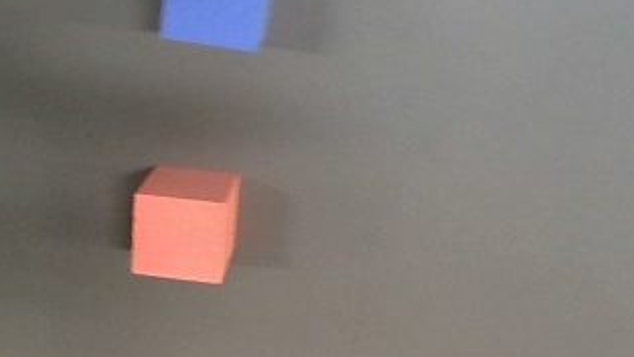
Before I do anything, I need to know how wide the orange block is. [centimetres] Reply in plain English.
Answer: The real-world width of the orange block is close to 6.8 cm.
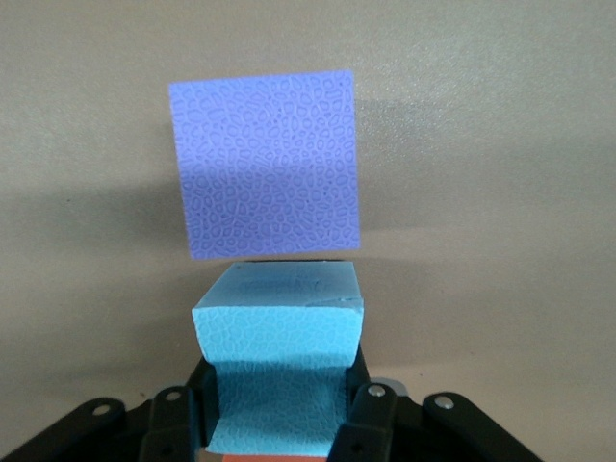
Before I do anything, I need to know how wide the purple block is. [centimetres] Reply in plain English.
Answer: The real-world width of the purple block is close to 7.0 cm.
